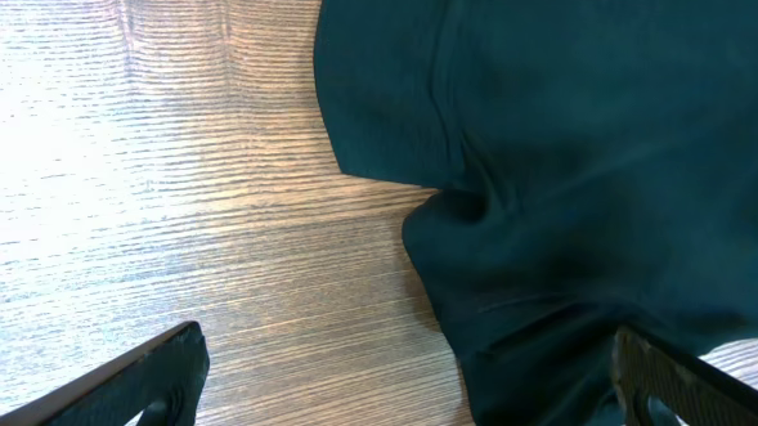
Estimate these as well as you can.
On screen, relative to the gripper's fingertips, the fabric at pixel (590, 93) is higher.
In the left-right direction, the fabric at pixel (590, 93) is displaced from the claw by 0.101m to the right.
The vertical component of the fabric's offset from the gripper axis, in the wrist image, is 0.021m up.
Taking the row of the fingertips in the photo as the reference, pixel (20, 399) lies below it.
